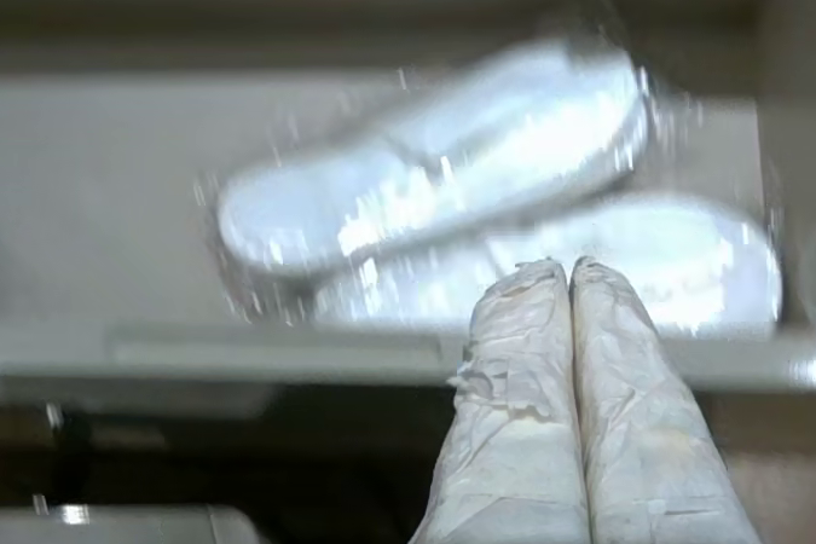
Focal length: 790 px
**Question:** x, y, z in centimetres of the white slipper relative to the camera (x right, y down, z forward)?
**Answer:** (1.4, -12.0, 47.1)

